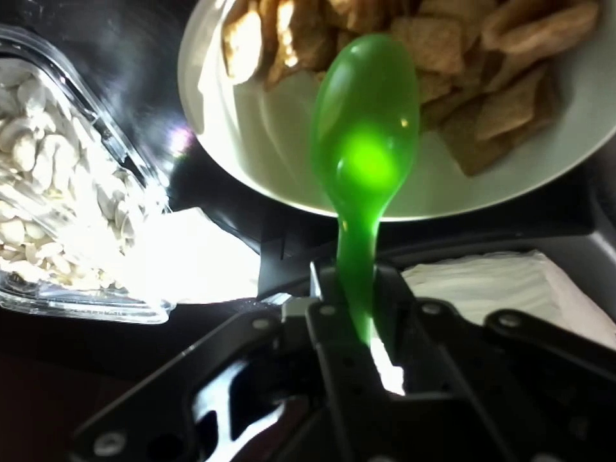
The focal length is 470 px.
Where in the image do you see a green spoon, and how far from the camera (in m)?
[368, 115], 0.134 m

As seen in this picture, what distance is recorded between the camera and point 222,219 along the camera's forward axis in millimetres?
339

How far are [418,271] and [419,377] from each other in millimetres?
172

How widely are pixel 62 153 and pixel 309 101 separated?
4.67 inches

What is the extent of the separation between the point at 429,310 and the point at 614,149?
170 millimetres

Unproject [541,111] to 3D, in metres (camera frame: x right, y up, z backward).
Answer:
(0.065, 0.033, -0.138)

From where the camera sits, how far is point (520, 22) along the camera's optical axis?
0.122 m

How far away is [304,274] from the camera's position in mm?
318

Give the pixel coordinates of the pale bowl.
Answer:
[274,160]

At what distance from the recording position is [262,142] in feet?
0.526

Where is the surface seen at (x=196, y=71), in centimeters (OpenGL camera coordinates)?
(-3.1, 4.4, -12.7)

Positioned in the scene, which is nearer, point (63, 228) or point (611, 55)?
point (611, 55)

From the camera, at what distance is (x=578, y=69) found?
0.128 m

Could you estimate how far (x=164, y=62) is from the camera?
0.670 ft

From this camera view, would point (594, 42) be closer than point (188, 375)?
No

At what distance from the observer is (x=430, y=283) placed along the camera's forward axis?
27.8 cm

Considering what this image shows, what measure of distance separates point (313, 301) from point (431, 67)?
76 mm

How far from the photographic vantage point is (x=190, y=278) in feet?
1.363

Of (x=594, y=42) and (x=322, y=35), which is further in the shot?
(x=322, y=35)
